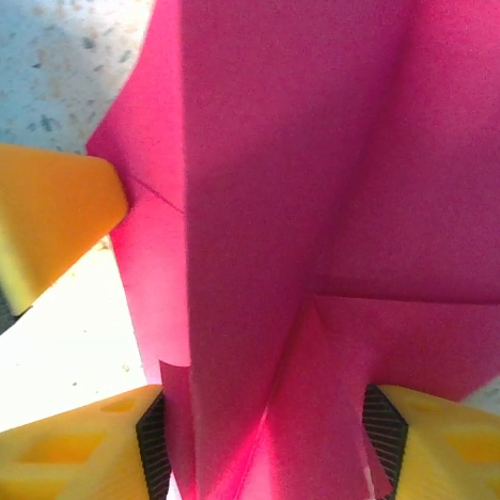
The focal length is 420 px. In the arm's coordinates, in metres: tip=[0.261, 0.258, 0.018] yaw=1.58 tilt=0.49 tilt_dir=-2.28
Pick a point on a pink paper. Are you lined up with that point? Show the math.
Pink paper: pixel (387, 155)
Spot straight below the gripper: (284, 388)
Offset right in the image ≈ 0.023 m
Offset up in the image ≈ 0.055 m
Image right, in the arm's axes = (cos(yaw), sin(yaw)) = (cos(1.58), sin(1.58)) = (-0.009, 1.000)
Image up, in the arm's axes = (-sin(yaw), cos(yaw)) = (-1.000, -0.009)
Move = offset right · image right + offset up · image up = 0.023 · (-0.009, 1.000) + 0.055 · (-1.000, -0.009) = (-0.055, 0.023) m
Target = tip + move = (0.261, 0.258) + (-0.055, 0.023) = (0.206, 0.281) m
Distance to move = √((-0.055)² + 0.023²) = 0.060 m
Lined up (within 0.02 m)? 0.060 ≥ 0.02, so no
